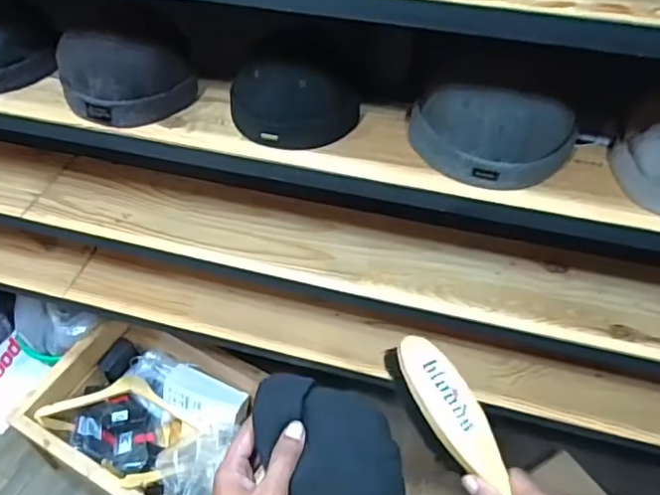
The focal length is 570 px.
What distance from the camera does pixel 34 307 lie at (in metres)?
1.425

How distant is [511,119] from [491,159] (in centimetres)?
4.9

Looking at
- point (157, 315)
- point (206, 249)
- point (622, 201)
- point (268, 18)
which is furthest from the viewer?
point (157, 315)

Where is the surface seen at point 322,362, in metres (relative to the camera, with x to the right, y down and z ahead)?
(-0.016, 0.237, 1.158)

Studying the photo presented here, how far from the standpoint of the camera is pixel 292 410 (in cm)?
47.4

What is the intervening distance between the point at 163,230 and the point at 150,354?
710mm

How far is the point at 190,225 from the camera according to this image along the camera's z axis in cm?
100.6

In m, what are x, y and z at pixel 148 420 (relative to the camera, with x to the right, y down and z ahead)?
(-0.475, 0.454, 1.429)

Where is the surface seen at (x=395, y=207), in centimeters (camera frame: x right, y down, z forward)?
(8.7, -5.4, 78.0)

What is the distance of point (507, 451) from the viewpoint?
5.815ft

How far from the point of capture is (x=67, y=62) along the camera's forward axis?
2.452ft

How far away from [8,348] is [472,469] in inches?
66.72

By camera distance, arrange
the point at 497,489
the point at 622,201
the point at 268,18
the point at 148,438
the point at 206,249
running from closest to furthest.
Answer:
the point at 497,489 < the point at 622,201 < the point at 268,18 < the point at 206,249 < the point at 148,438

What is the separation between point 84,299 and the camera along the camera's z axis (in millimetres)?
1125

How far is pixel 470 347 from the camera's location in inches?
43.15

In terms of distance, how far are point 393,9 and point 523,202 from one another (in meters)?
0.284

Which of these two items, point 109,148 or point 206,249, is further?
point 206,249

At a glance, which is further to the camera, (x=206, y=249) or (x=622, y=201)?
(x=206, y=249)

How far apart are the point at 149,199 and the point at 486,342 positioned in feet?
2.252

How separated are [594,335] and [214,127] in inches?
24.94

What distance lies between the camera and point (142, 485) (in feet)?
4.031

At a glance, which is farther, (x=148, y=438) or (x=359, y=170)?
(x=148, y=438)

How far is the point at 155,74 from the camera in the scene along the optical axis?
763 millimetres
